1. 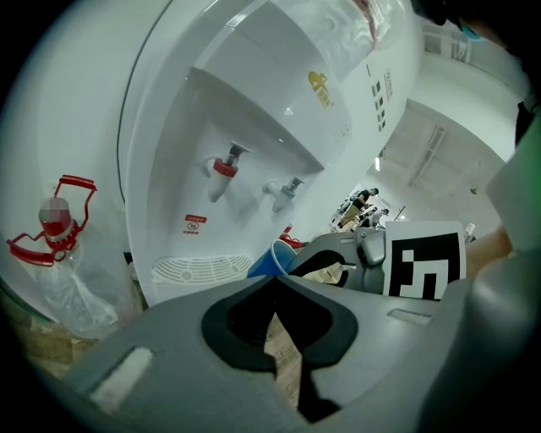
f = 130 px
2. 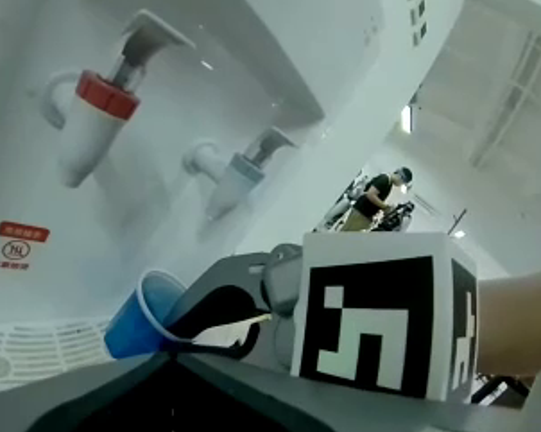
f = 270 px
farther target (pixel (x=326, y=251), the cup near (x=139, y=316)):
The cup near (x=139, y=316)
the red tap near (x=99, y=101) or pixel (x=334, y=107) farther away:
Pixel (x=334, y=107)
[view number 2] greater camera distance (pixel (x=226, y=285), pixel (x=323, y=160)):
Pixel (x=323, y=160)
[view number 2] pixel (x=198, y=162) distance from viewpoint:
20 cm
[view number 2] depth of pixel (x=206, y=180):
22 cm
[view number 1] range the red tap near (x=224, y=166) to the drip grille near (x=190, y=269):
22 cm
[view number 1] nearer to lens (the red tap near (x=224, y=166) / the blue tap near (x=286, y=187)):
The red tap
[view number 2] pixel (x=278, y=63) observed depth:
16 cm
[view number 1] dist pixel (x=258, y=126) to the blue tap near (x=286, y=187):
10 cm
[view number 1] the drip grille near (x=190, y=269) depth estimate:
22 cm
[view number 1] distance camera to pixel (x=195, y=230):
20 cm
